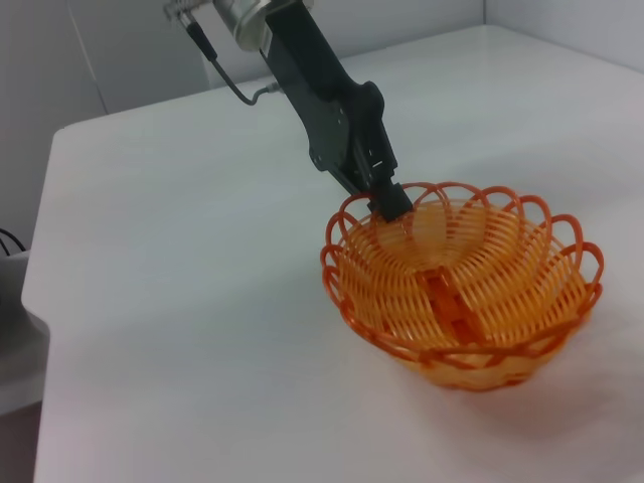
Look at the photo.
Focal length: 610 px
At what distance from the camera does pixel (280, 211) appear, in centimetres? 47.4
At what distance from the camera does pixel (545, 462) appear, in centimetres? 25.1
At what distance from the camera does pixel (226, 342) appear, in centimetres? 34.8
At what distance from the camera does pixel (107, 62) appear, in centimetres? 102.6
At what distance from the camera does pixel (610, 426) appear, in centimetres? 26.1
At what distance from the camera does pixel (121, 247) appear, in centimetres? 46.4
